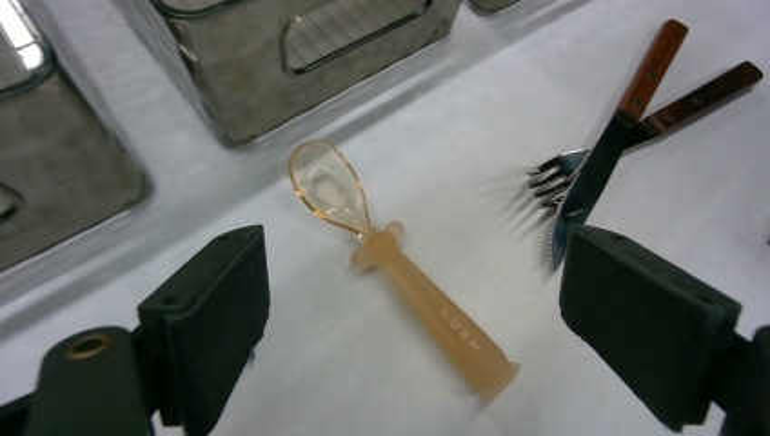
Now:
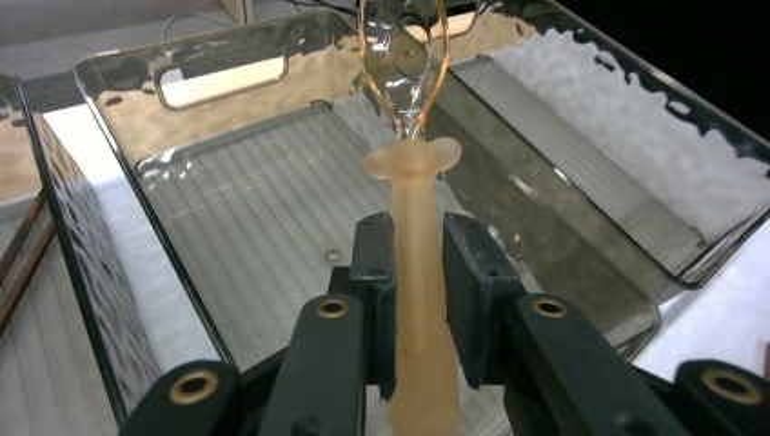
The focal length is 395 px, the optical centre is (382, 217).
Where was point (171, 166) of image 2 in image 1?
out of view
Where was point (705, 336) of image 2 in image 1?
[600, 23]
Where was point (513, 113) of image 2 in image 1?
out of view
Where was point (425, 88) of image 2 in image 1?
moved
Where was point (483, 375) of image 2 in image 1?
on the gripper
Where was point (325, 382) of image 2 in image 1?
on the gripper
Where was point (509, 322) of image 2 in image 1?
on the gripper
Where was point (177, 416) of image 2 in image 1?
on the gripper
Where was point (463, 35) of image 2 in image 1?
out of view
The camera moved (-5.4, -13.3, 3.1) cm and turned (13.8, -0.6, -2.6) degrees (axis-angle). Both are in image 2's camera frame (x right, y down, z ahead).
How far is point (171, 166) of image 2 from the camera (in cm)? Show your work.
In image 1: out of view, so can't triangulate
Depth ≈ 26.0 cm
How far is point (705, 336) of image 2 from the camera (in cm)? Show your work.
In image 1: (600, 23)
Lens distortion: small
Without the rotation = (600, 23) rotated by (-13.8, 0.6, 2.6) degrees = (594, 139)
Parallax in y = 139 - 336 = -197 px
Pixels from centre = 139 - 217 = -78 px
Depth = (focal length * move down - pixels from centre * move ahead) / parallax = (395 * (-13.3) - (-78) * 3.1) / (-197) = (-5253.5 - (-241.8)) / (-197) = -5011.7 / (-197) = 25.4 cm
